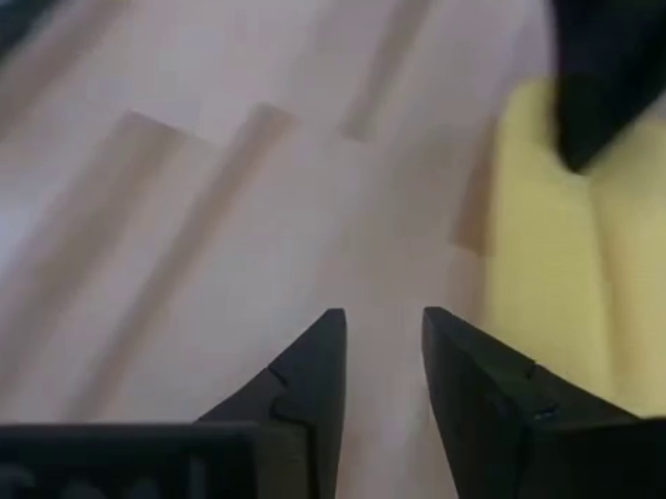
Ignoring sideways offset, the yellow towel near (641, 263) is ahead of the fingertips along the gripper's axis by 5.6 cm.
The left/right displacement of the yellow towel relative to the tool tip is 9.8 cm to the right.
